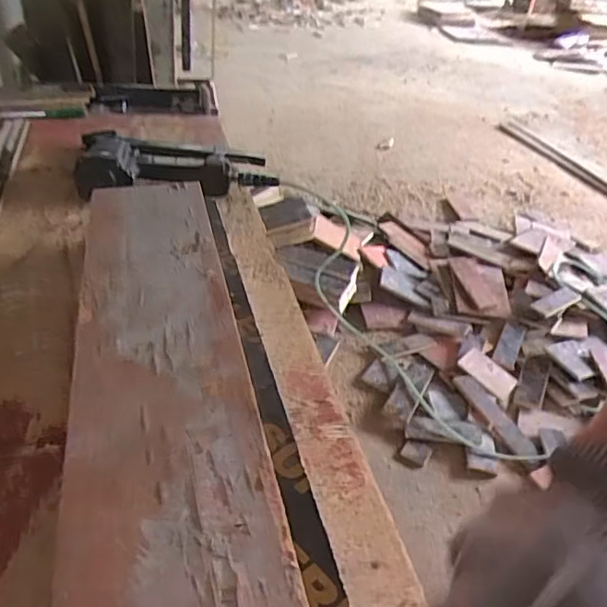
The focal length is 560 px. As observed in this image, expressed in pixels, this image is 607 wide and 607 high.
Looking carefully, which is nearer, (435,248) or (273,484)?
(273,484)

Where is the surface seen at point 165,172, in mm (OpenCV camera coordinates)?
(-238, -226, 969)

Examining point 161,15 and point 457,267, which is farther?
point 161,15

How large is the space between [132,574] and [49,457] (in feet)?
0.715

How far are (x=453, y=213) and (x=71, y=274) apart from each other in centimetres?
200.2

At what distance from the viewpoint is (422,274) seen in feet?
6.514

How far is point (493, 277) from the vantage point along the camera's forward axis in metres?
1.996

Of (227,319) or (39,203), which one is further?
(39,203)

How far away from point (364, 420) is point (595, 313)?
3.082ft

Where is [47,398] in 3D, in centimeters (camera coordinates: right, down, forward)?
(-26.6, 9.8, 58.1)

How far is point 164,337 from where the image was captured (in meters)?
0.536

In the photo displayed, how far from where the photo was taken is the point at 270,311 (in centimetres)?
74.0

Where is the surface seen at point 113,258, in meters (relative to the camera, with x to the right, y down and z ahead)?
(-0.218, -0.051, 0.645)

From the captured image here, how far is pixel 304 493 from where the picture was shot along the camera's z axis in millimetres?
439

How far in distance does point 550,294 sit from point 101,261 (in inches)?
65.28

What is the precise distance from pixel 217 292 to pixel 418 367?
1.117 m

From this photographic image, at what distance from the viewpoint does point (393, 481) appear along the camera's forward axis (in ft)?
4.336

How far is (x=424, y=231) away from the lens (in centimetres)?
230.3

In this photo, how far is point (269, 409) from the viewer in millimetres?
510

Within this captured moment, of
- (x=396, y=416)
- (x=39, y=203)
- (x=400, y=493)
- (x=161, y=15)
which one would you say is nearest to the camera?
(x=39, y=203)

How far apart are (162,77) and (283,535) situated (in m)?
2.569

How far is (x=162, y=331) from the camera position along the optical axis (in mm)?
542

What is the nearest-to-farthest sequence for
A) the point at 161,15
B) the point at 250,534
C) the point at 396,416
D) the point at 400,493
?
the point at 250,534 < the point at 400,493 < the point at 396,416 < the point at 161,15
